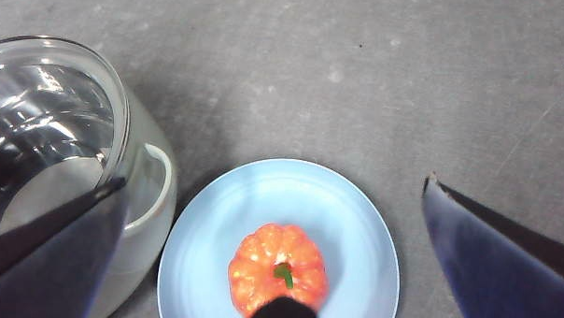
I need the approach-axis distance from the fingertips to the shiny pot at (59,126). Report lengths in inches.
roughly 11.1 in
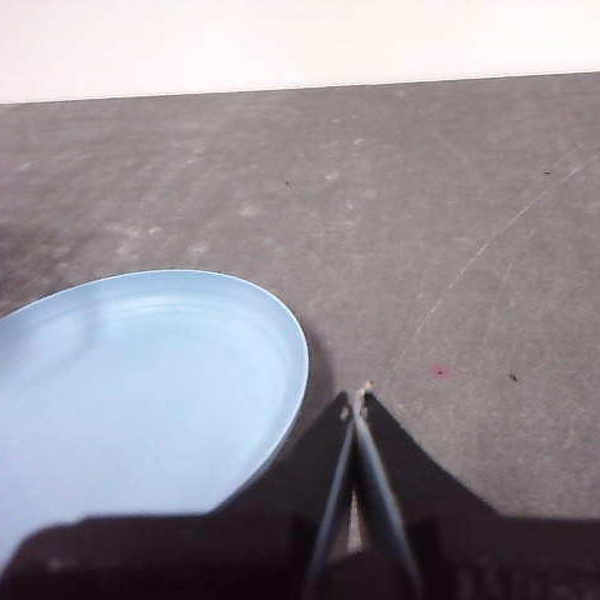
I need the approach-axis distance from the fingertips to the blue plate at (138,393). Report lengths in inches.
roughly 5.8 in
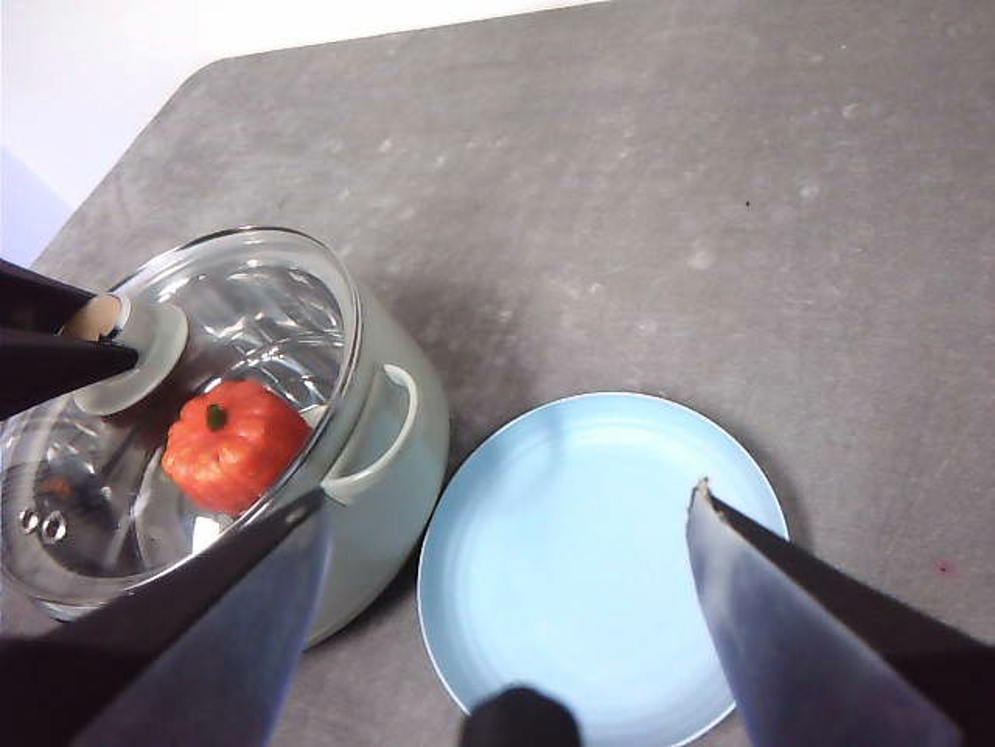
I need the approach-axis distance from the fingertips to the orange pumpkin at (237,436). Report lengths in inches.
roughly 9.5 in
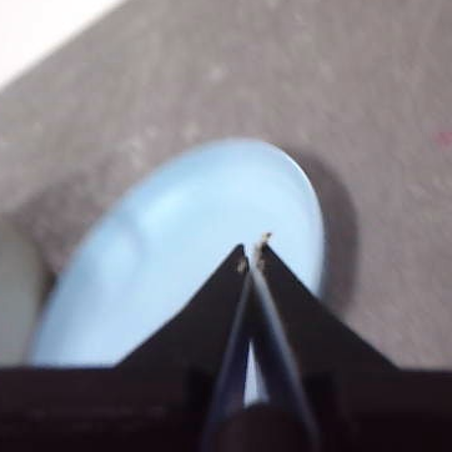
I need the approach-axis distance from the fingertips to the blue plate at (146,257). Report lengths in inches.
roughly 8.1 in
